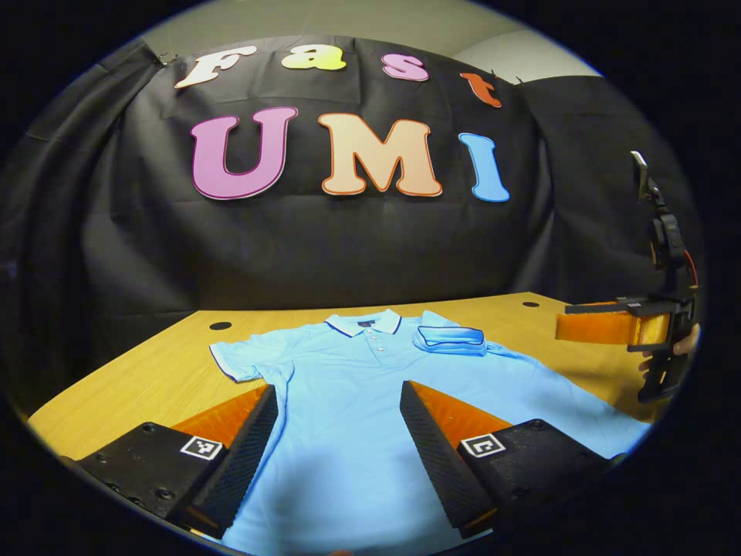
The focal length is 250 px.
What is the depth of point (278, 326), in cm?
50.7
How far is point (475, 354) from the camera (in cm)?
29.7
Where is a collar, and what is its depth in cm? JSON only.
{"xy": [386, 319], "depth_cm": 48.9}
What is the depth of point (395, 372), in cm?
28.6
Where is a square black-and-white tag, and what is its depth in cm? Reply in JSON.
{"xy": [204, 449], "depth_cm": 5.9}
